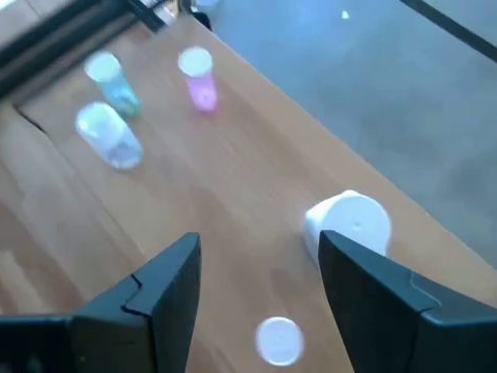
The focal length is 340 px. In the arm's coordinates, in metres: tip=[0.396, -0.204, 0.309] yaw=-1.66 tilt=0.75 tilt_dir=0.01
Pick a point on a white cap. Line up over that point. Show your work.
White cap: at (279, 331)
Going straight down, the gripper lands at: (267, 291)
Error right in the picture ~ 0.005 m
Error up in the picture ~ -0.028 m
Picture right, in the arm's axes = (cos(yaw), sin(yaw)) = (cos(-1.66), sin(-1.66)) = (-0.089, -0.996)
Picture up, in the arm's axes = (-sin(yaw), cos(yaw)) = (0.996, -0.089)
Move = error right * picture right + error up * picture up = 0.005 * (-0.089, -0.996) + (-0.028) * (0.996, -0.089) = (-0.028, -0.002) m
Target = tip + move = (0.396, -0.204) + (-0.028, -0.002) = (0.368, -0.206) m
Length of the move = sqrt((-0.028)**2 + (-0.002)**2) = 0.028 m
Lined up before moving (within 0.02 m)? 0.028 >= 0.02, so no
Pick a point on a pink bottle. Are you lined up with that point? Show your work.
Pink bottle: at (196, 60)
Going straight down, the gripper lands at: (267, 291)
Error right in the picture ~ -0.049 m
Error up in the picture ~ 0.171 m
Picture right, in the arm's axes = (cos(yaw), sin(yaw)) = (cos(-1.66), sin(-1.66)) = (-0.089, -0.996)
Picture up, in the arm's axes = (-sin(yaw), cos(yaw)) = (0.996, -0.089)
Move = error right * picture right + error up * picture up = -0.049 * (-0.089, -0.996) + 0.171 * (0.996, -0.089) = (0.175, 0.034) m
Target = tip + move = (0.396, -0.204) + (0.175, 0.034) = (0.571, -0.170) m
Length of the move = sqrt(0.175**2 + 0.034**2) = 0.178 m
Lined up (within 0.02 m)? 0.178 >= 0.02, so no
